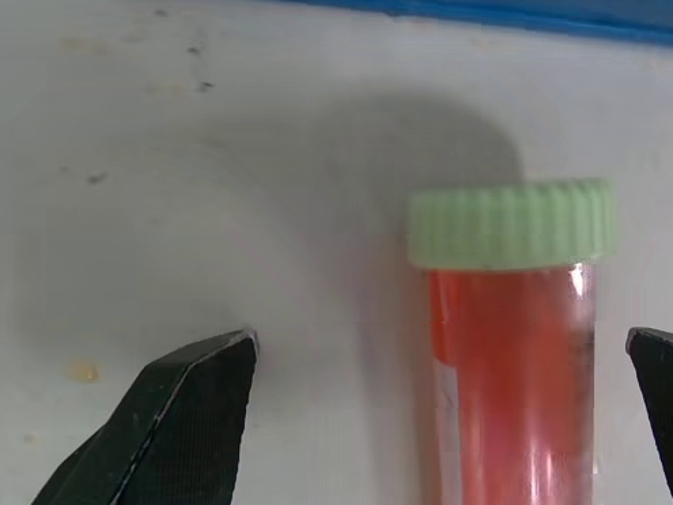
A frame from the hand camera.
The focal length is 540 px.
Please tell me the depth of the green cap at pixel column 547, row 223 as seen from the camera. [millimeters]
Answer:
roughly 85 millimeters
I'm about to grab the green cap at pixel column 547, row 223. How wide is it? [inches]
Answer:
roughly 0.5 inches
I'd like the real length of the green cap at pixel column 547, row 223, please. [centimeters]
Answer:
roughly 3.6 centimeters
